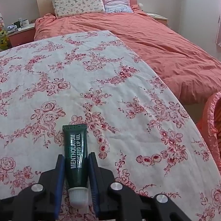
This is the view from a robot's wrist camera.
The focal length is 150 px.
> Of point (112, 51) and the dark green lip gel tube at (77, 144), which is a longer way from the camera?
Point (112, 51)
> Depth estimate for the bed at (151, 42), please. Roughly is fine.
About 1.03 m
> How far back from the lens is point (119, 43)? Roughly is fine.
About 0.31 m
